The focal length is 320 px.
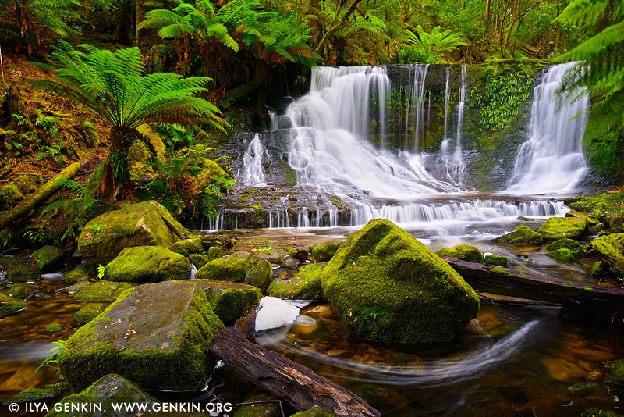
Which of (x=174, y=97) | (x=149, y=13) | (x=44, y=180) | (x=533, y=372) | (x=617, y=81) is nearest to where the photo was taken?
(x=617, y=81)

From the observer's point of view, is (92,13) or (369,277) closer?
(369,277)

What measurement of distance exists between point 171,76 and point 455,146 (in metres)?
10.9

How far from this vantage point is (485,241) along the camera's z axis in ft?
20.5

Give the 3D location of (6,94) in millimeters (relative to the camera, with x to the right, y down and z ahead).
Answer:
(-6102, -2283, 6398)

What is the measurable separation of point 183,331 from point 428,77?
43.8 feet

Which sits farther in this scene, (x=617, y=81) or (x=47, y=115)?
(x=47, y=115)

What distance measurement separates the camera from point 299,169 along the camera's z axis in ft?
34.5

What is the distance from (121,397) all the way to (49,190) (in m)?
4.97

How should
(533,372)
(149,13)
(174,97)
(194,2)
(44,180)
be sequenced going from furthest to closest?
(194,2)
(149,13)
(44,180)
(174,97)
(533,372)

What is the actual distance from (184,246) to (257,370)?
3.31 m

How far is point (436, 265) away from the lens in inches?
105

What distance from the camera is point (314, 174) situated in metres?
10.5

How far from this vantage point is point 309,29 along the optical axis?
11.1 metres

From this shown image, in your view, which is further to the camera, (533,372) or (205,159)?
(205,159)

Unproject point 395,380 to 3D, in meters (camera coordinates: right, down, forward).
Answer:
(0.58, 1.19, 2.22)

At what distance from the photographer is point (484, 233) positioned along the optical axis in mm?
6766

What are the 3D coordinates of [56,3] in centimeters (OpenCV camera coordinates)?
(-663, -532, 831)

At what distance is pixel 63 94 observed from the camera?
15.5ft

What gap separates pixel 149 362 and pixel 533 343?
292 centimetres

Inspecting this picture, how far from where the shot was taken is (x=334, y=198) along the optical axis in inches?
332

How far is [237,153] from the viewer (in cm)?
1062

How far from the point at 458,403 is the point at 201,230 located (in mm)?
6098
